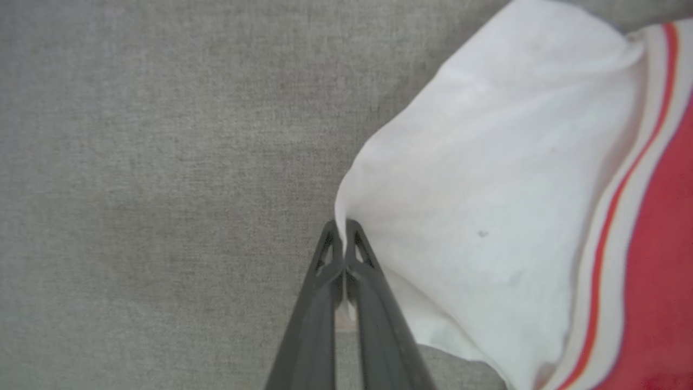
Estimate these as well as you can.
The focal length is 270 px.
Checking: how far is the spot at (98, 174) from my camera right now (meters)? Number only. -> 0.133
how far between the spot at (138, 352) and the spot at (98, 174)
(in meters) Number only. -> 0.096
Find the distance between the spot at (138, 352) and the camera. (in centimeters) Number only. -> 13.6
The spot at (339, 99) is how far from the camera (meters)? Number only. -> 0.112
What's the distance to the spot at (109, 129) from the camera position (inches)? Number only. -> 5.2
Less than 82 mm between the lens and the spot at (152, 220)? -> no
